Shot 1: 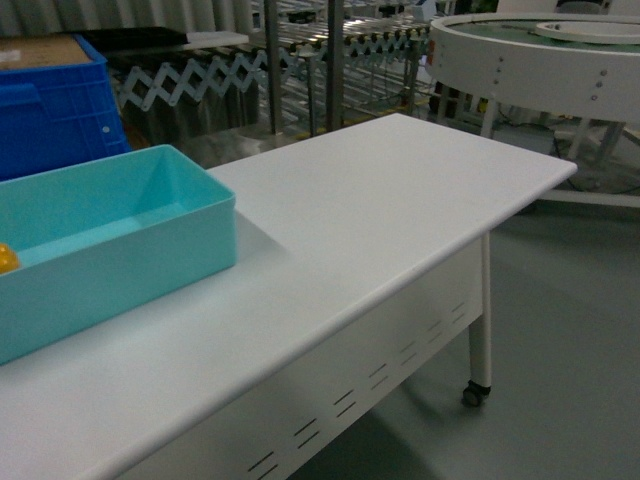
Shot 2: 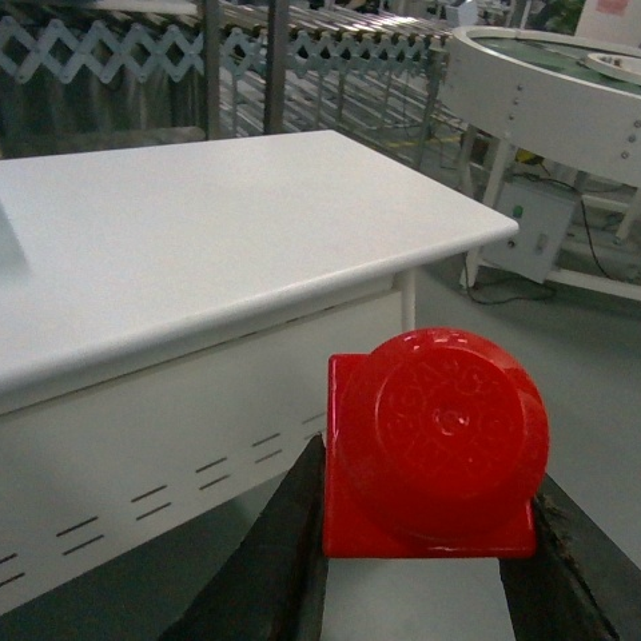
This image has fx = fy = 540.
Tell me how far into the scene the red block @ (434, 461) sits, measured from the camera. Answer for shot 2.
6.8 cm, roughly.
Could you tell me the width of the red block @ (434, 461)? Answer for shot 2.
roughly 3.2 cm
